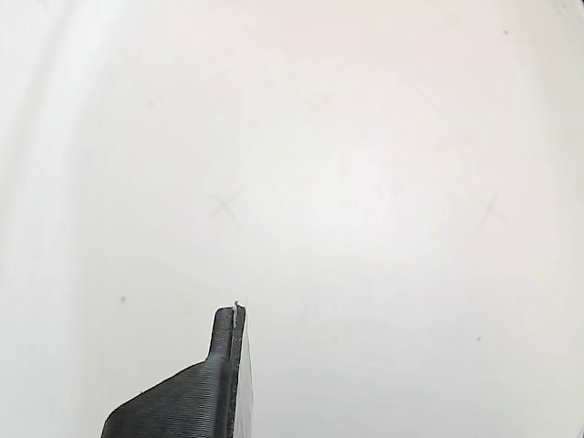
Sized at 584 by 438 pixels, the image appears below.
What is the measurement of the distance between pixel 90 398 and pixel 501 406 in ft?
0.500

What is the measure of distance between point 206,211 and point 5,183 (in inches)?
3.52

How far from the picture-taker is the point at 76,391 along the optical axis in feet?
0.676

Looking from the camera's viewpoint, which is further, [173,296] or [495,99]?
[495,99]

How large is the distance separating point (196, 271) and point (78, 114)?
9.0cm

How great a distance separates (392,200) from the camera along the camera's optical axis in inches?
9.83

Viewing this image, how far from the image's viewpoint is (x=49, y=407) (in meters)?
0.203

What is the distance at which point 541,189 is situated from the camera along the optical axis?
0.260 metres

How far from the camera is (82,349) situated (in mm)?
213

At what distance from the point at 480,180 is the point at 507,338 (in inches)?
2.71

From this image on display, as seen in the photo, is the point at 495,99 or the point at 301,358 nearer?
the point at 301,358

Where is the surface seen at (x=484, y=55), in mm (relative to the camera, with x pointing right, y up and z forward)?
(86, 82, 288)

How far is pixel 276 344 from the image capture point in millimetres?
222

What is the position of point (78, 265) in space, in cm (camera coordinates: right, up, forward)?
(-8.8, -1.7, 22.5)

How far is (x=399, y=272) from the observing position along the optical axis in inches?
9.35

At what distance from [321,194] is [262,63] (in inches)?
2.71

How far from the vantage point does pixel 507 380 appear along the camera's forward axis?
0.224 metres

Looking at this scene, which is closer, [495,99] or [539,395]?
[539,395]

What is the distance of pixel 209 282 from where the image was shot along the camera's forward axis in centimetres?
22.9

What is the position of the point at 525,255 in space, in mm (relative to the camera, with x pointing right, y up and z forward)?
(89, -14, 246)
